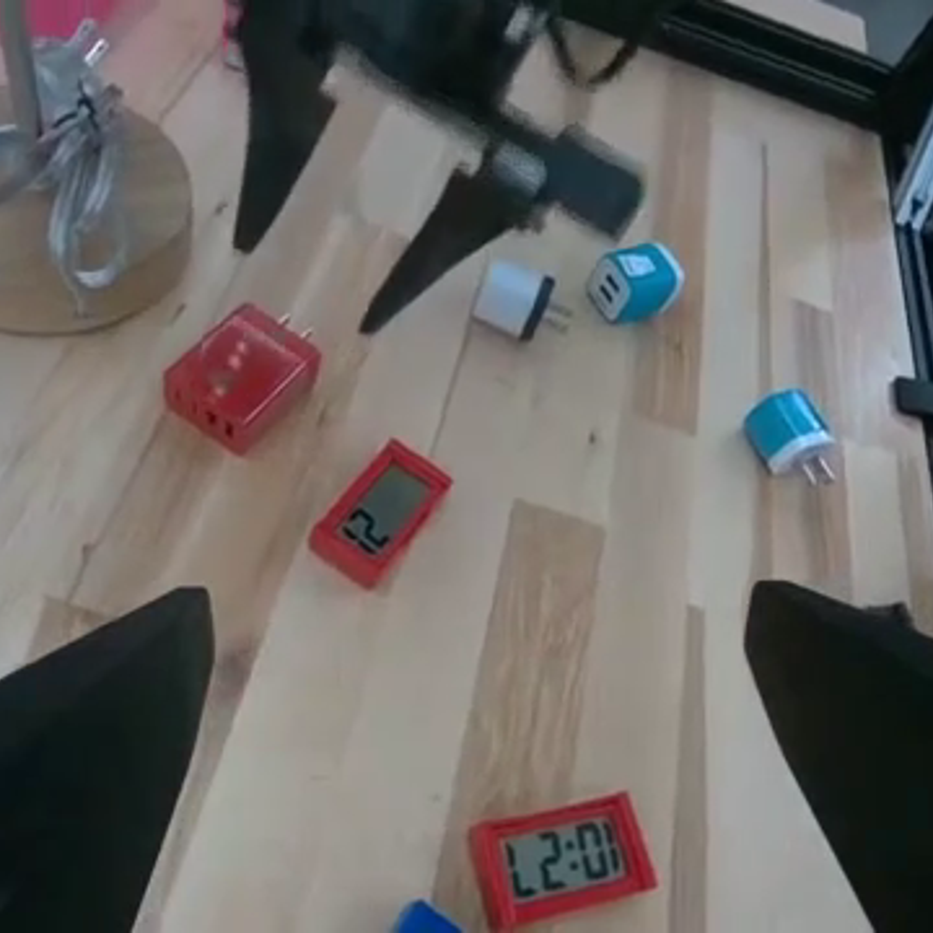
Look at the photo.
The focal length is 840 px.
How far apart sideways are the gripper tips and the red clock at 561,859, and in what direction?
Right: 1.7 inches
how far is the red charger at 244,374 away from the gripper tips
11.2 inches
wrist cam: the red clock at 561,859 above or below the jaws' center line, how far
Down: 7.2 inches
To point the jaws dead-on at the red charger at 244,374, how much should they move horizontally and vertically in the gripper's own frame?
Left: 3.4 inches, down: 1.2 inches
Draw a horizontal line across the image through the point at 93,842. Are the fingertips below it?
No
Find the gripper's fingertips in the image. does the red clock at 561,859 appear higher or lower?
Lower
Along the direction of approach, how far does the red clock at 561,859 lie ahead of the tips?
5.7 inches
